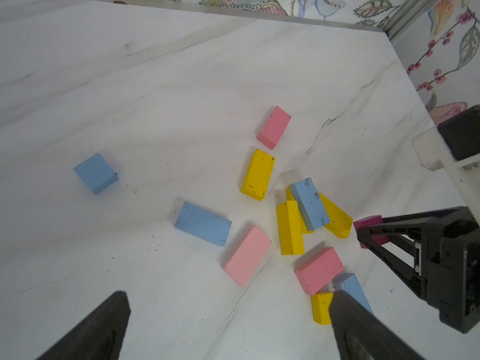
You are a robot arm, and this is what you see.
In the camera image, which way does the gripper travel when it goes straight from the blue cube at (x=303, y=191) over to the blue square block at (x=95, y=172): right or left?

left

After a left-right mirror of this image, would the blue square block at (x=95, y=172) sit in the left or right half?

right

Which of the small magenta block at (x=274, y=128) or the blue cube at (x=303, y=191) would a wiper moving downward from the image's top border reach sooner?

the small magenta block

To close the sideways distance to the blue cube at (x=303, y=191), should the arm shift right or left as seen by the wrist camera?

right

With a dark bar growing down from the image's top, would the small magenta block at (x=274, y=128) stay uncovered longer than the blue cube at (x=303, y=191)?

no

